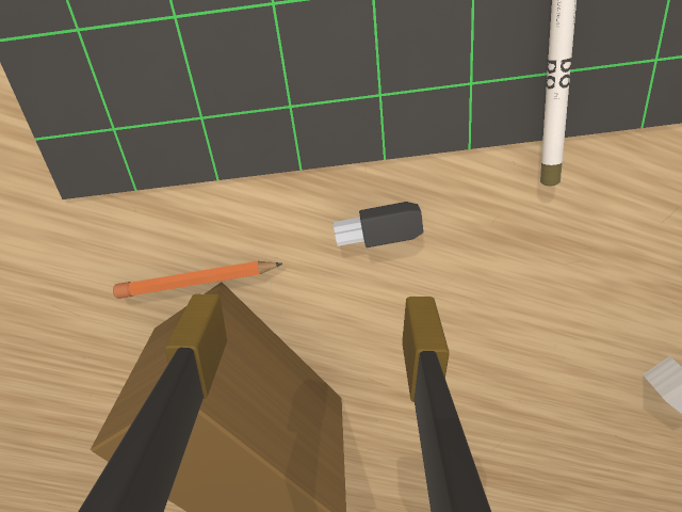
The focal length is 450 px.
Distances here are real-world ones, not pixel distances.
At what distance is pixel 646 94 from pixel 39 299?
13.76 inches

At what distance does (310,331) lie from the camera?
286 mm

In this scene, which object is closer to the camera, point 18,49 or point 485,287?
point 18,49

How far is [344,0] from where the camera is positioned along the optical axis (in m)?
0.20

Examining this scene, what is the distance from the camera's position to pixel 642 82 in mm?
216

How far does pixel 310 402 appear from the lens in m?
0.27

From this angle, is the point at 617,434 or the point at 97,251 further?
the point at 617,434

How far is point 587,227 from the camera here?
0.839 feet

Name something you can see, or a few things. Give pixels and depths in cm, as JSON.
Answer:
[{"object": "plug", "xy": [380, 225], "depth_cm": 23.5}, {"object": "block", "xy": [246, 424], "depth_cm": 21.3}, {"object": "pencil", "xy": [192, 278], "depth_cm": 25.4}, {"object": "pen", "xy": [557, 89], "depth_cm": 20.7}]

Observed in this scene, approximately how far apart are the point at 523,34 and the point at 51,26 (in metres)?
0.21

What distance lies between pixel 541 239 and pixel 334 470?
0.586 feet

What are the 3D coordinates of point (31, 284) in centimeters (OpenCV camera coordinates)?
(-18.2, 1.7, 26.2)

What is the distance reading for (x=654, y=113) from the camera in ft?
0.73

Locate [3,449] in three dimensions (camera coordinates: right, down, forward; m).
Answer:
(-0.250, 0.143, 0.330)

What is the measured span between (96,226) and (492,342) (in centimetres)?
25.1

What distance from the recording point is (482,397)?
0.32 meters

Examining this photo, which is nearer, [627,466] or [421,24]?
[421,24]

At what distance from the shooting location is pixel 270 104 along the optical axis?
8.46 inches
